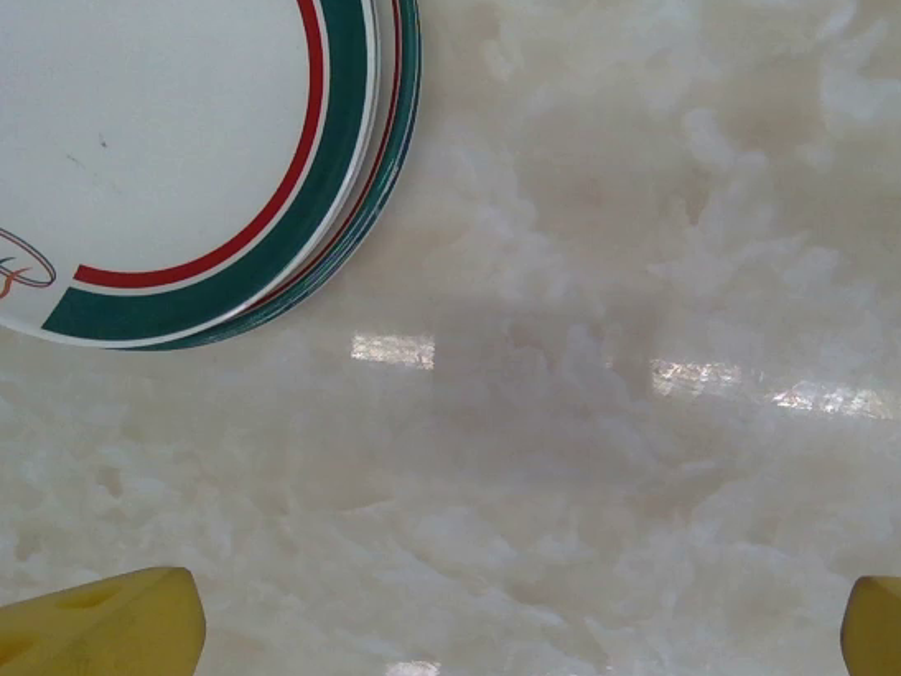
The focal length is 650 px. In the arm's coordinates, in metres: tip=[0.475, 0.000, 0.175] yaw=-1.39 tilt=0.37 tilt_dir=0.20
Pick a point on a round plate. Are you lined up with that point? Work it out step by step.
Round plate: at (188, 106)
Spot straight below the gripper: (523, 420)
Gap right in the picture ≈ -0.117 m
Gap up in the picture ≈ 0.112 m
Picture right, in the arm's axes = (cos(yaw), sin(yaw)) = (cos(-1.39), sin(-1.39)) = (0.180, -0.984)
Picture up, in the arm's axes = (-sin(yaw), cos(yaw)) = (0.984, 0.180)
Move = gap right × picture right + gap up × picture up = -0.117 × (0.180, -0.984) + 0.112 × (0.984, 0.180) = (0.089, 0.135) m
Goal = tip + move = (0.475, 0.000) + (0.089, 0.135) = (0.564, 0.135) m
Length of the move = √(0.089² + 0.135²) = 0.162 m
Lined up (within 0.02 m)? 0.162 ≥ 0.02, so no
